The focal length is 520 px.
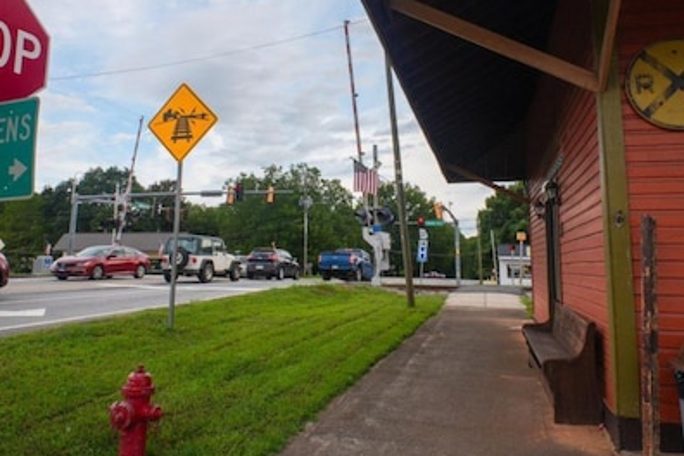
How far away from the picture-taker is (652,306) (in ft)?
11.2

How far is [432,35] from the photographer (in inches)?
221

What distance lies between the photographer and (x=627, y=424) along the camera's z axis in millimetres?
3787

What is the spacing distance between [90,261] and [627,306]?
20302 millimetres

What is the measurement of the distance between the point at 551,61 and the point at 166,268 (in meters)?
19.5

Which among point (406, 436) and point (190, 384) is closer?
point (406, 436)

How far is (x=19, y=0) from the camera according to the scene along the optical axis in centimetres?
284

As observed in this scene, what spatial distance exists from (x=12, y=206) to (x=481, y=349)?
3257 inches

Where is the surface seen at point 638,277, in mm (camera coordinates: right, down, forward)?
(2154, 346, 3787)

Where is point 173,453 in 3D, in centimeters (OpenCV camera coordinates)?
(-105, 140, 340)

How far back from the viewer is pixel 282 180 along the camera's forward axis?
69.4 metres

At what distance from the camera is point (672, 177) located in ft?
12.4

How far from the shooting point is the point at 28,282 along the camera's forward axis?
1787cm

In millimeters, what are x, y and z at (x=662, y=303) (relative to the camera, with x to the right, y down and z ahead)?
(2301, 527, 3754)

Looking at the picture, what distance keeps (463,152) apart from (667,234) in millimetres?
8304

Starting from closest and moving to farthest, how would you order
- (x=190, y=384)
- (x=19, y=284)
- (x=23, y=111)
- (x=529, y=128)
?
(x=23, y=111) < (x=190, y=384) < (x=529, y=128) < (x=19, y=284)

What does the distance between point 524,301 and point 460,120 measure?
8584 millimetres

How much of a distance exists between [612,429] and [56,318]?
821cm

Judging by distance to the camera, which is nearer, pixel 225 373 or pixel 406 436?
pixel 406 436

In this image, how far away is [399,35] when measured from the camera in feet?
17.6

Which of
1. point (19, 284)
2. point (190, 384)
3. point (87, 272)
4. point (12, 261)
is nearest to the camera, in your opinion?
point (190, 384)

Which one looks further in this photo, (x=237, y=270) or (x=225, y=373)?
(x=237, y=270)

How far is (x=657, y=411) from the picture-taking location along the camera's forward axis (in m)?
3.49
